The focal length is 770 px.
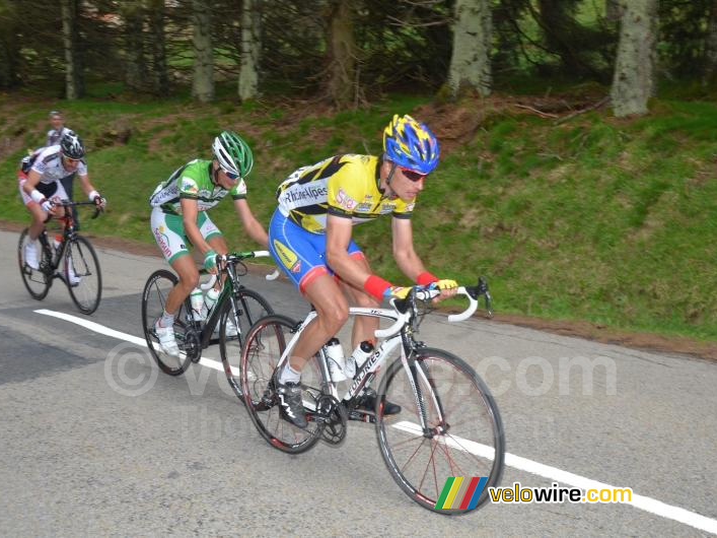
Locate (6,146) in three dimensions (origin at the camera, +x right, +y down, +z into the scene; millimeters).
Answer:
(-10183, -3536, 22216)

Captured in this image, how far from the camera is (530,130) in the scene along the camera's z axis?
1255 centimetres

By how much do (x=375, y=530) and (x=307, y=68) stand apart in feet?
56.4

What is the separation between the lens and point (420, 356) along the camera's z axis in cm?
417

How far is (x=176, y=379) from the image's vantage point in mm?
6641

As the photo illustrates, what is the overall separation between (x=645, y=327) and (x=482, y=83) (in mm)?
6809

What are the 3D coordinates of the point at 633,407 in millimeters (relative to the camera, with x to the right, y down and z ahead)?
(2057, 1036, 5712)

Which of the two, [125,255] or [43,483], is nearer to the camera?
[43,483]

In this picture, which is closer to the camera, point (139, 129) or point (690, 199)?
point (690, 199)

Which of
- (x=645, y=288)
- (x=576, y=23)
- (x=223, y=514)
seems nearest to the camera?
(x=223, y=514)

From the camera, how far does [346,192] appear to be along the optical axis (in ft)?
14.4

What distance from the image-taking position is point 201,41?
2044cm

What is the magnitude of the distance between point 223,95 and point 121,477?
19214 millimetres

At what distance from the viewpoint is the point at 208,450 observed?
5097mm

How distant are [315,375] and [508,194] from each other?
280 inches

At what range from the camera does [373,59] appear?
17.9 metres

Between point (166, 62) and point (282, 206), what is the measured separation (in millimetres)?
21059

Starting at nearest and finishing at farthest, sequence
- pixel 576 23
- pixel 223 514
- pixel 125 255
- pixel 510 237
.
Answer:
pixel 223 514, pixel 510 237, pixel 125 255, pixel 576 23

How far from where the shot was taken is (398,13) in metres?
16.9

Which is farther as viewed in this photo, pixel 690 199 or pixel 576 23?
pixel 576 23

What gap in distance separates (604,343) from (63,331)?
218 inches

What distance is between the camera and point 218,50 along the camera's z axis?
22.4 metres

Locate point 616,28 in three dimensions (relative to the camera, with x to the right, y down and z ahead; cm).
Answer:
(529, -493, 1567)
